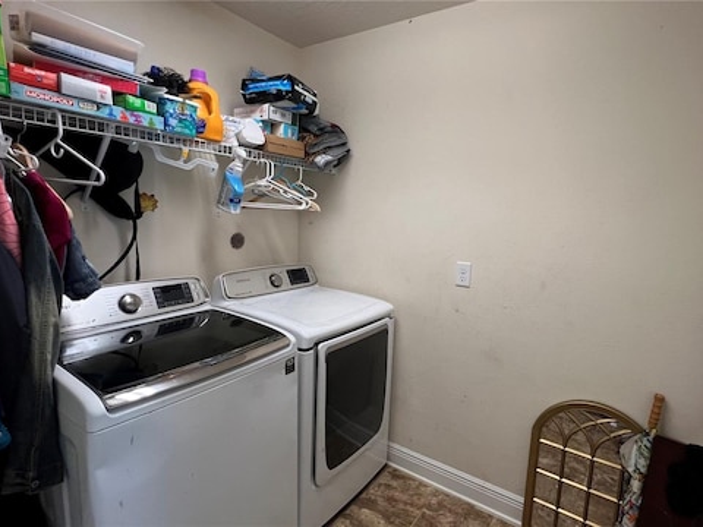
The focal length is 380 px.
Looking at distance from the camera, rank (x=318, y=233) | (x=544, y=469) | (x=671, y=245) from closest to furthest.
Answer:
(x=671, y=245) → (x=544, y=469) → (x=318, y=233)

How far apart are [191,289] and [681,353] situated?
6.35 ft

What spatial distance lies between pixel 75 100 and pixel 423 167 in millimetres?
1294

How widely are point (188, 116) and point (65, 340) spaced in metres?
0.82

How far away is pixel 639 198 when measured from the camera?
1.27 m

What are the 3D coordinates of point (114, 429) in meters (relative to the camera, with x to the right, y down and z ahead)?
(-0.57, 0.40, 0.98)

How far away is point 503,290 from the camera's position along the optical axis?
162 centimetres

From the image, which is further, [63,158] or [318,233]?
[318,233]

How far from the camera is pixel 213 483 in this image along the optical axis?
3.95 feet

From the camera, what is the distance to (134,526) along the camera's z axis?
1041 mm

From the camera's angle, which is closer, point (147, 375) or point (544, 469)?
point (147, 375)

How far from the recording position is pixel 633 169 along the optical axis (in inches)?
50.3

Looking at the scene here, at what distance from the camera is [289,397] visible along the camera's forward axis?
140 cm

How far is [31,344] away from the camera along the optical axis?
0.97 m

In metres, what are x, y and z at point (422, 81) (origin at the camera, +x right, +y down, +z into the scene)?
(0.34, -0.86, 1.75)

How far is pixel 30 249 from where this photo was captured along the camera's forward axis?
3.18ft

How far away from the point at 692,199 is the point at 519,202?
1.88 feet

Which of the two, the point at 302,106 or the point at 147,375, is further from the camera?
the point at 302,106

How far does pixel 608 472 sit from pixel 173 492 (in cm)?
154

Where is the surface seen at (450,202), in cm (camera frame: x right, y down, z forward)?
(47, -28, 172)

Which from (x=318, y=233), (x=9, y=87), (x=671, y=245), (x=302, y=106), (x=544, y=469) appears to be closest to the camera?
(x=9, y=87)

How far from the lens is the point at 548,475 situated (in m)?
1.53

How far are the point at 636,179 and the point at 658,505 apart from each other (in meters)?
1.14
